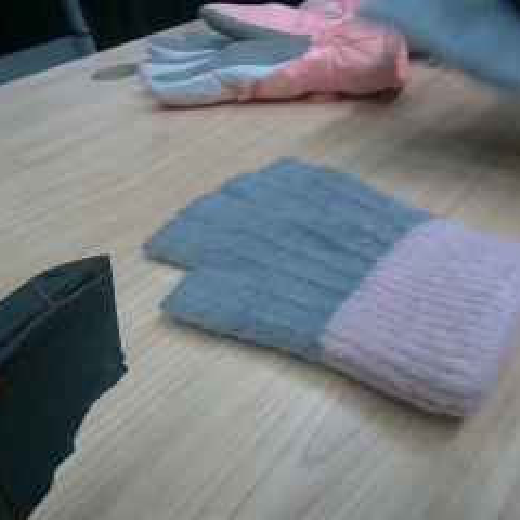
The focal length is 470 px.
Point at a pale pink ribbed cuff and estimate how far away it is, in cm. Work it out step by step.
Location: (427, 323)
Opposite edges: (374, 269), (506, 352)
Size in pixels = √((506 − 374)² + (352 − 269)²) = 156 px
Physical size ≈ 5.2 cm
Distance from the camera = focal length × physical size ÷ size in pixels = 470 × 5.2 ÷ 156 = 15.7 cm
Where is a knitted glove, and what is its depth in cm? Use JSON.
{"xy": [347, 280], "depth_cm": 16.9}
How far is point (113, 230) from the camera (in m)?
0.23
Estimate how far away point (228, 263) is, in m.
0.19
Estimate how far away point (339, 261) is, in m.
0.18
